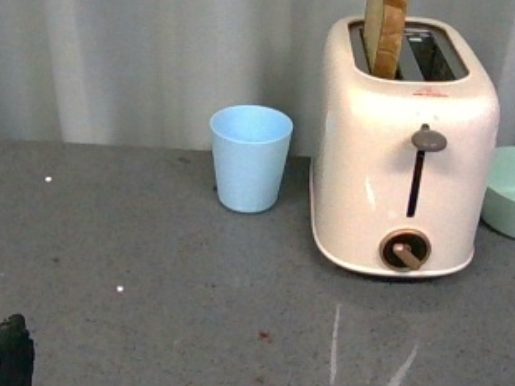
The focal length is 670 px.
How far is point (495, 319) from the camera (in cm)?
52.1
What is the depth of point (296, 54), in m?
0.717
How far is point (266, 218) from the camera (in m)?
0.635
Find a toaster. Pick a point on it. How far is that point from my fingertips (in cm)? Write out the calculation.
Where the fingertips would meet: at (303, 340), depth ≈ 10.2 cm
Toaster: at (407, 141), depth ≈ 48.0 cm
Ahead = object depth − fingertip depth = 48.0 − 10.2 = 37.8 cm
Right of the fingertips ≈ 10.7 cm
Down from the fingertips ≈ -6.4 cm
Straight-line distance = √(ahead² + right² + down²) = √(37.8² + 10.7² + (-6.4)²) = 39.8 cm
